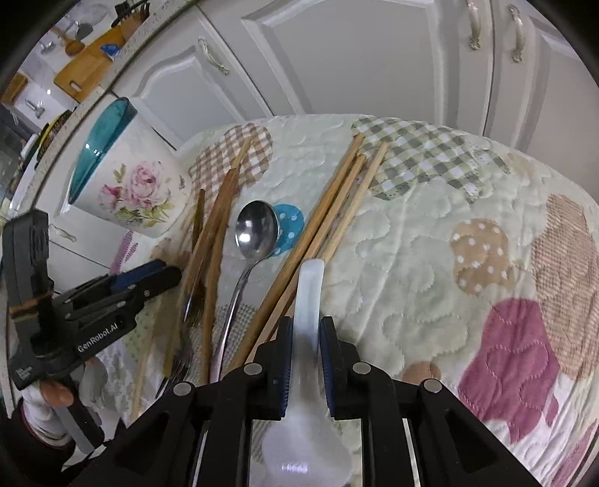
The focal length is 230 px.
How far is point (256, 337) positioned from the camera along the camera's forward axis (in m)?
0.137

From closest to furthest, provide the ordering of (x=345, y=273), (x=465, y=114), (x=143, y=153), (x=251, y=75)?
(x=345, y=273) < (x=143, y=153) < (x=465, y=114) < (x=251, y=75)

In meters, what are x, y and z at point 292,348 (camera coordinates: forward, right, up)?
(0.115, -0.005, -0.043)

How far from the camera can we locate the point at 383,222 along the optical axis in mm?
136

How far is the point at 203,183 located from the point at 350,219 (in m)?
0.172

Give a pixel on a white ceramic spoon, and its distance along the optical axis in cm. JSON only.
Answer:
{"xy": [308, 295], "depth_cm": 12.7}

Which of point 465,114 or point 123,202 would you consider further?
point 465,114

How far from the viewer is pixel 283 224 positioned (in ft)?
0.533

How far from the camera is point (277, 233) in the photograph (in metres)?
0.152

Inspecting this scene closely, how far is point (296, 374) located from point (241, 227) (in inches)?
3.85

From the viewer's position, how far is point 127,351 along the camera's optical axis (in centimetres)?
18.8

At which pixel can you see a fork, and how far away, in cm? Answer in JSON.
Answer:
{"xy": [184, 359], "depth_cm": 15.5}

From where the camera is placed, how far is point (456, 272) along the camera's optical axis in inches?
4.30

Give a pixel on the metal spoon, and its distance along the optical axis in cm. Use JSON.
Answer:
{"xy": [257, 228], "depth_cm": 14.6}

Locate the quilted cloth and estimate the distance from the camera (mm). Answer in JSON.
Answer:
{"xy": [449, 262], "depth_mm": 113}

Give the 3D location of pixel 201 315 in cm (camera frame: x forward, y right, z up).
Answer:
(16.2, -7.7, -3.8)

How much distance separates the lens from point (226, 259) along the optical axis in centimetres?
17.2

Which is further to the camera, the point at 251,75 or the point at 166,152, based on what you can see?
the point at 251,75

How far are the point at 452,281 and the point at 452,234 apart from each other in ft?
0.096

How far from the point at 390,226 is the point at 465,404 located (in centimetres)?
11.4

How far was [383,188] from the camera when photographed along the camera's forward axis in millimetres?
143
